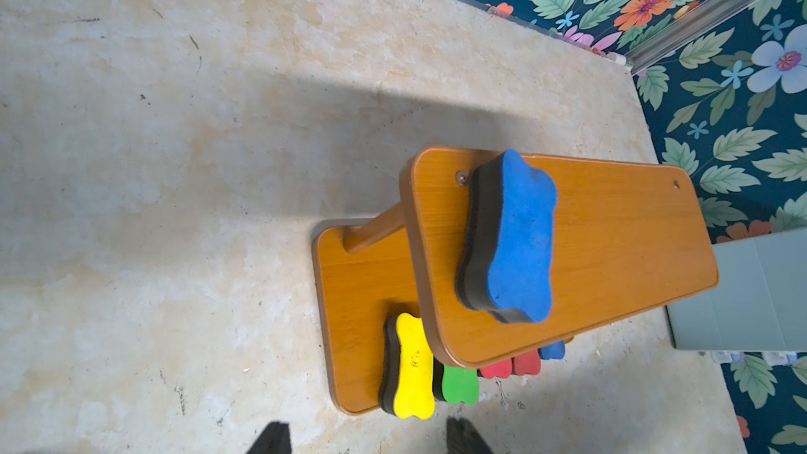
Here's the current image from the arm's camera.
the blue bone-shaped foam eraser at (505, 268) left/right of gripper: right
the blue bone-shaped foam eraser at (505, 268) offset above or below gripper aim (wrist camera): up by 1.4 cm
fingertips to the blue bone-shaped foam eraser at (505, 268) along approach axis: 6.1 cm
